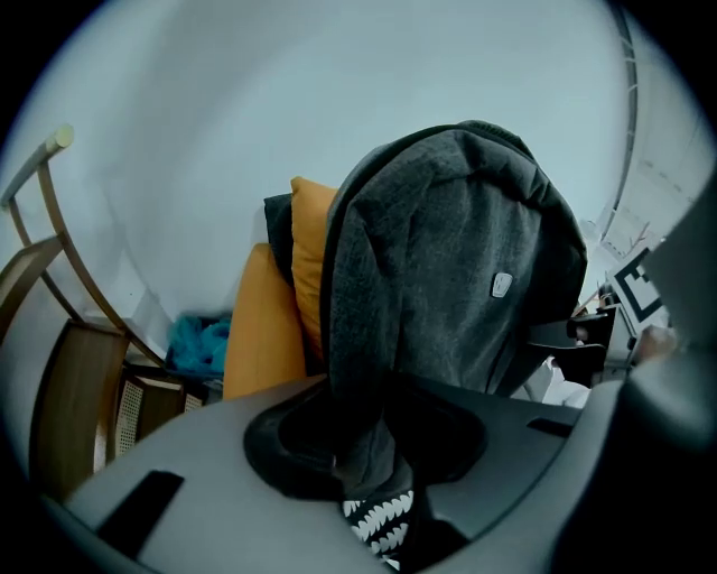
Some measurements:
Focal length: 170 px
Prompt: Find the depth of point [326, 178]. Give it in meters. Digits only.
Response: 0.293

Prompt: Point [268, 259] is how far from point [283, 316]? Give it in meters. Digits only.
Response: 0.132

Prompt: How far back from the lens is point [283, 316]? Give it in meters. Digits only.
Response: 0.232

